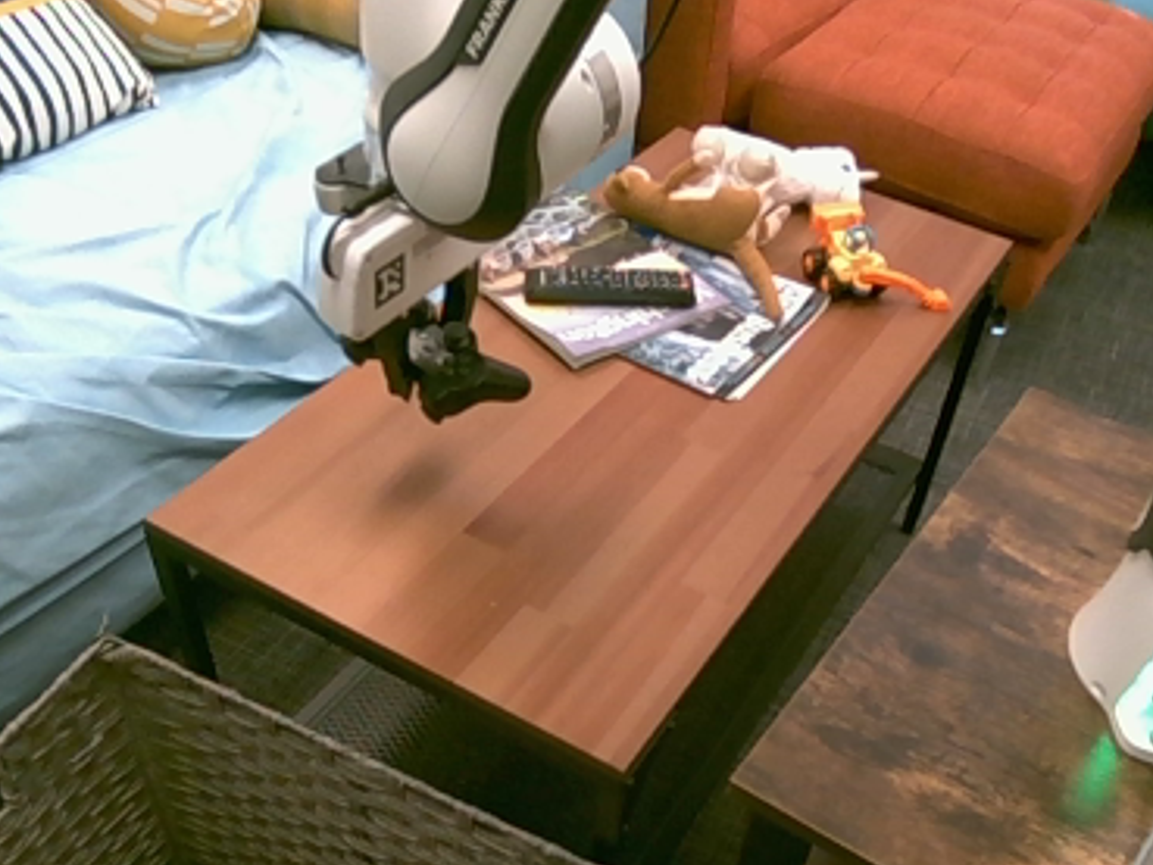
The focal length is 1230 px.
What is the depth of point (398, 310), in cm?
84.6
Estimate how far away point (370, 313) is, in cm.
81.9
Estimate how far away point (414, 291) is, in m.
0.851
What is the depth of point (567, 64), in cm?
61.9
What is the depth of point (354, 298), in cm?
79.8
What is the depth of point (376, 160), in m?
0.786
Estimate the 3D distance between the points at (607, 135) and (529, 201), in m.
0.081
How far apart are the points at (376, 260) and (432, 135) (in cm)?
15.0
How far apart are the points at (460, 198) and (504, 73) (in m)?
0.072
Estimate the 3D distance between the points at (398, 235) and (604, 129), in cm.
17.1
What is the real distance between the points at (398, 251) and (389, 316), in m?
0.048
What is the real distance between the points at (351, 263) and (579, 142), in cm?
19.3
